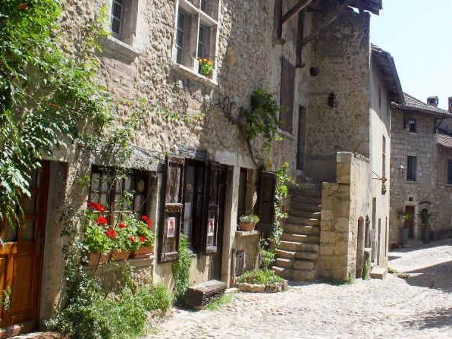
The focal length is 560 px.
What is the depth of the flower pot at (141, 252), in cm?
622.5
